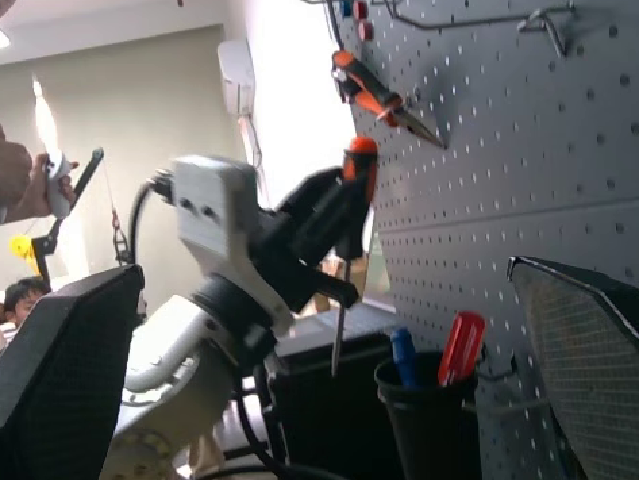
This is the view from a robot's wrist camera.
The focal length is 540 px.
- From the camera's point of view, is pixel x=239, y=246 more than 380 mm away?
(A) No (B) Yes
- A
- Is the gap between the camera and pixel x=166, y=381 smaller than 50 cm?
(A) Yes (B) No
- A
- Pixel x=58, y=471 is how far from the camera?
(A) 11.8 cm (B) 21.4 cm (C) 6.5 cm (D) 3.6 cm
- C
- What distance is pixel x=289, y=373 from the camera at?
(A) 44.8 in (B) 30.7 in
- B
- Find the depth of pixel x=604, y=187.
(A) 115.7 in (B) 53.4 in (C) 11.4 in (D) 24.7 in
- C
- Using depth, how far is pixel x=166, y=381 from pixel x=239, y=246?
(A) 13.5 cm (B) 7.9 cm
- B
